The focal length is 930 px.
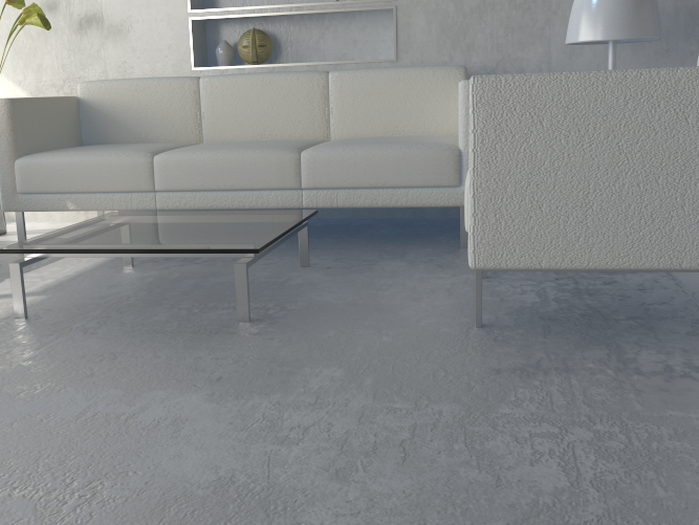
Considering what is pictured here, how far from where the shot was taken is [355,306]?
2517 millimetres

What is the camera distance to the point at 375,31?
430cm

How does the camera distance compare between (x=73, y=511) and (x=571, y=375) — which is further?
(x=571, y=375)

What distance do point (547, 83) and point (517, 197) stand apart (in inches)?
10.1

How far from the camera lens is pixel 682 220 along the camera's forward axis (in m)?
2.07

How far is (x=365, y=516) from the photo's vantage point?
1270 mm

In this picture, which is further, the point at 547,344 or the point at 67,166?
the point at 67,166

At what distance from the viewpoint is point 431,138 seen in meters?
3.54

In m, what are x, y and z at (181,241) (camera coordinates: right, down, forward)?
(-0.45, -0.06, 2.50)

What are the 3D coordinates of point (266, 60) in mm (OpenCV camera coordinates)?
(-383, -932, 4314)

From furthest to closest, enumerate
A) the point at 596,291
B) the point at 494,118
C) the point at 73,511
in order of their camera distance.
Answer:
1. the point at 596,291
2. the point at 494,118
3. the point at 73,511

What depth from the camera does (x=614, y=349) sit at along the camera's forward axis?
2047 millimetres

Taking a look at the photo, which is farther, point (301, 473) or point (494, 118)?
point (494, 118)

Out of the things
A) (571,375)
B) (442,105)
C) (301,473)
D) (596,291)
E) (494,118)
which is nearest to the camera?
(301,473)

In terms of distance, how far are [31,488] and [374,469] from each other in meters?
0.52

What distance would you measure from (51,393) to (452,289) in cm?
125

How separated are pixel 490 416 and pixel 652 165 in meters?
0.76

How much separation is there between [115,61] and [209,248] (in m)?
2.25

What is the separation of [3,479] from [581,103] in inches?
55.3

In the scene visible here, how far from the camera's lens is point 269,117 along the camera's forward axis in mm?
3985

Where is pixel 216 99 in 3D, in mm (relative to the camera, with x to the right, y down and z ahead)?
(-574, -703, 4008)

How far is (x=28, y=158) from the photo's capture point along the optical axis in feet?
11.7

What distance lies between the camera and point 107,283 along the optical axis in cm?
293
